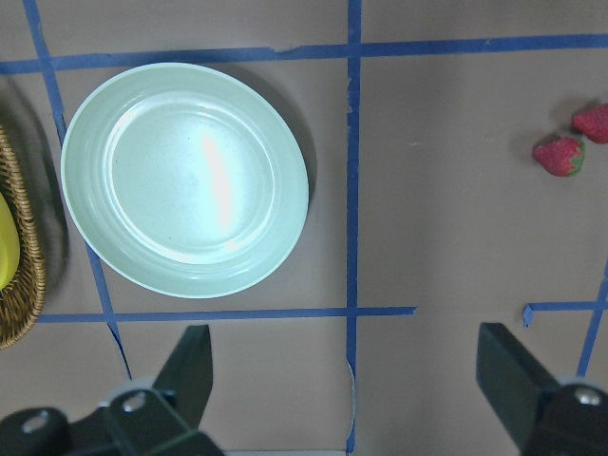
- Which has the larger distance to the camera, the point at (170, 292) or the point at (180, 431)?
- The point at (170, 292)
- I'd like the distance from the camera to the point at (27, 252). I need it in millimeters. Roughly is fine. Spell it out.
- Three hundred seventy-four millimetres
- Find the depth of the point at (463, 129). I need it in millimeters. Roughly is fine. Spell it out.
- Three hundred fifty-seven millimetres
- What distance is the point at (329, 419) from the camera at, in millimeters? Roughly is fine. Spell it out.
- Four hundred eighty-nine millimetres
